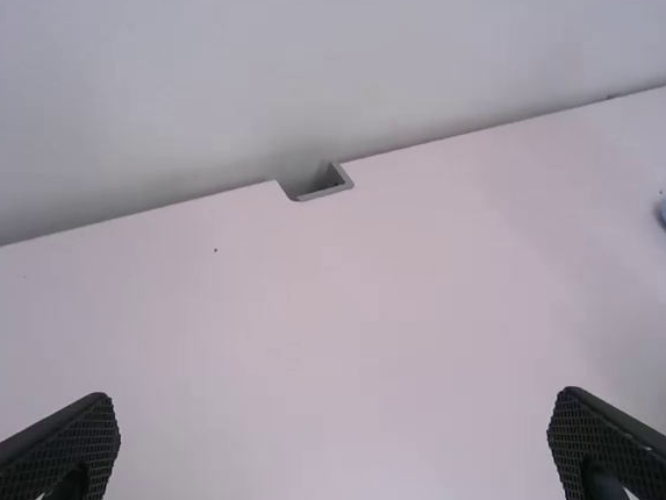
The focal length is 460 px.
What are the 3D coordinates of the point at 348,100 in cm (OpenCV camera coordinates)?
(1.4, -13.6, 41.3)

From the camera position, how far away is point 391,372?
0.310 metres

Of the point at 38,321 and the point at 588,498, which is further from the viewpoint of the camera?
the point at 38,321

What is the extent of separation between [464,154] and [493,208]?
0.261ft

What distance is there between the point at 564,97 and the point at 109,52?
592mm

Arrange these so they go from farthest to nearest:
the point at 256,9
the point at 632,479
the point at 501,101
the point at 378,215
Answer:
the point at 501,101 > the point at 378,215 > the point at 256,9 > the point at 632,479

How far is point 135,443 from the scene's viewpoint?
246mm

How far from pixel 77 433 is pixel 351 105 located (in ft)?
1.260

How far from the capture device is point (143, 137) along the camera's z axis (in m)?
0.328

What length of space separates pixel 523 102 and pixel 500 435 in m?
0.443

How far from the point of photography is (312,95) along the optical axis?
0.387 m

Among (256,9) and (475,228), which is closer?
(256,9)

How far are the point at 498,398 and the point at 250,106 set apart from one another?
0.287 metres

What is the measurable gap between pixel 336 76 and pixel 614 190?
35.9cm

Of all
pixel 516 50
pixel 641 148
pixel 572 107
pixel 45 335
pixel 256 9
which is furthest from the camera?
pixel 572 107

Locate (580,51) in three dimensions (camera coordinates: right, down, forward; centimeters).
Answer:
(31.4, -25.2, 57.1)

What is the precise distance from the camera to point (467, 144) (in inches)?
19.81

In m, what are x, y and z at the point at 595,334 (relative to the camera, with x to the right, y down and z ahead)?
(0.220, 0.071, 0.377)

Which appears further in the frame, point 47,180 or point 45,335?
point 47,180

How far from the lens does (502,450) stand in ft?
0.967

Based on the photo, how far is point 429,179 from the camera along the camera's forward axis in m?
0.448

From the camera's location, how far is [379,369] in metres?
0.309

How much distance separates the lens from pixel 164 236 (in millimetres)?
333
